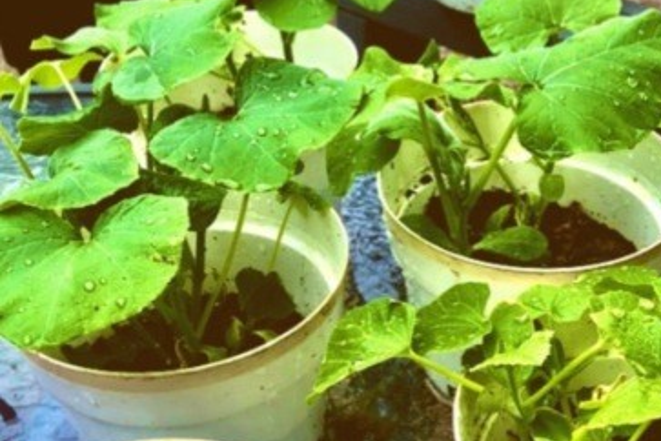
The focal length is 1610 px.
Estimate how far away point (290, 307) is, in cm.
129.0
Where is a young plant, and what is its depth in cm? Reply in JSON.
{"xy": [530, 101], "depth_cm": 109.1}
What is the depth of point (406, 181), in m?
1.38
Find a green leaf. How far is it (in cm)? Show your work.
Pixel: (259, 128)
Endpoints: (162, 163), (355, 86)
Apparent size = sqrt((355 - 162)**2 + (163 - 86)**2) = 208 px
True size ~ 14.0 cm
Distance from the camera = focal length * true size / apparent size = 1610 * 14.0 / 208 = 108.4 cm
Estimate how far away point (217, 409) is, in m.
1.14
